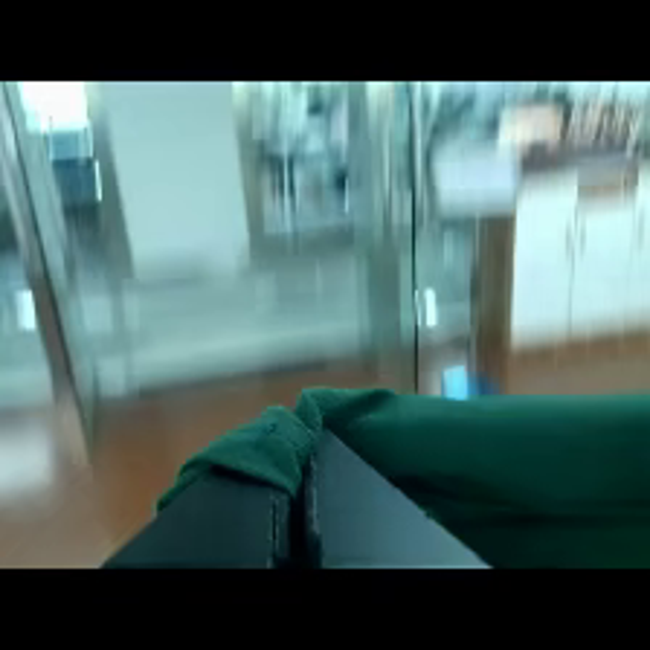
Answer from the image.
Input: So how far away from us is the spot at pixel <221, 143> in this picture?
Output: Its depth is about 2.63 m.
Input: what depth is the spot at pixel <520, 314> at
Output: Roughly 3.25 m.
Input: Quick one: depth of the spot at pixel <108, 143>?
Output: It's about 2.52 m away.
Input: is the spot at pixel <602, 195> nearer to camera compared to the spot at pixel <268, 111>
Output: No.
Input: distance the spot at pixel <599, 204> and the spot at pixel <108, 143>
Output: Straight line: 2.10 m.
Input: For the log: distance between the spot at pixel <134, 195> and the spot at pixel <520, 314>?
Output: Around 1.81 m.
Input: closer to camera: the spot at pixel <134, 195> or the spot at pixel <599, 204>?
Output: I'd say the spot at pixel <134, 195>.
